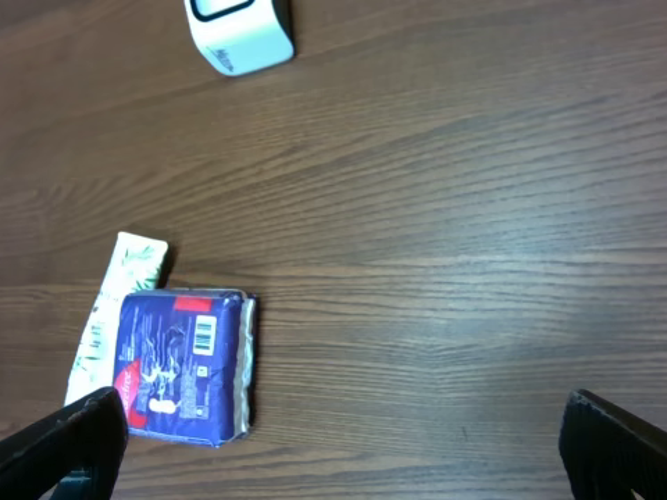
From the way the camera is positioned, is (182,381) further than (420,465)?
Yes

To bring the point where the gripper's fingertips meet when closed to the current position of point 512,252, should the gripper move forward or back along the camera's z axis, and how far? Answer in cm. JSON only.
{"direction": "forward", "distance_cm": 26.9}

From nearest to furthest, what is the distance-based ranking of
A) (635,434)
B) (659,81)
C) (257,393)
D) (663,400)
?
(635,434) → (663,400) → (659,81) → (257,393)

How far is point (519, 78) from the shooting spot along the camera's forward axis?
0.38m

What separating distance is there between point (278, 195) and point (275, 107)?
0.09m

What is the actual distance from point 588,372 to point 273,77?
399 millimetres

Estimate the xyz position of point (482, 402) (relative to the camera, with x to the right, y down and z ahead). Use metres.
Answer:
(0.119, 0.121, 0.357)

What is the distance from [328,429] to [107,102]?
18.35 inches

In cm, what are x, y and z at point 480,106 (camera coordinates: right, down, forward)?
(12.8, -12.5, 38.9)

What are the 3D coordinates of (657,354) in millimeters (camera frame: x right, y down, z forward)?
(234, 76, 319)

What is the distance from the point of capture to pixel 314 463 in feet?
1.31

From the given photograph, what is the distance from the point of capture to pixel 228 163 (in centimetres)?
47.7

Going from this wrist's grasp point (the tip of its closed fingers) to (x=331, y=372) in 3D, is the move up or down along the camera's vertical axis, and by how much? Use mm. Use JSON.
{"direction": "down", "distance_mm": 76}

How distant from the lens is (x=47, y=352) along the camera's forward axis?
0.54m

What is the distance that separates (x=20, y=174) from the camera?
597mm

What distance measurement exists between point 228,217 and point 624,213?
0.35 m

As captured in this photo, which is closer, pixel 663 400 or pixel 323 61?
pixel 663 400

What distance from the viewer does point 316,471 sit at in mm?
398

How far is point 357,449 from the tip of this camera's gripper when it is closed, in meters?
0.32

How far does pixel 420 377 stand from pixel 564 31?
0.32 meters

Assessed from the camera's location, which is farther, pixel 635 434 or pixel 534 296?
pixel 534 296

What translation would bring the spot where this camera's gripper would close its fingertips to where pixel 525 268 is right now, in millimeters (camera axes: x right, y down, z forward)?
(153, -19, 263)

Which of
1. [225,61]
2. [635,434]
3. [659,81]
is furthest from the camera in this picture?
[225,61]

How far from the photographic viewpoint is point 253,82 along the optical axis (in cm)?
48.1

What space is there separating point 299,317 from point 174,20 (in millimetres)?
388

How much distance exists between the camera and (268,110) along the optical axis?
1.536 feet

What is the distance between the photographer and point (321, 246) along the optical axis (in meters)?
0.42
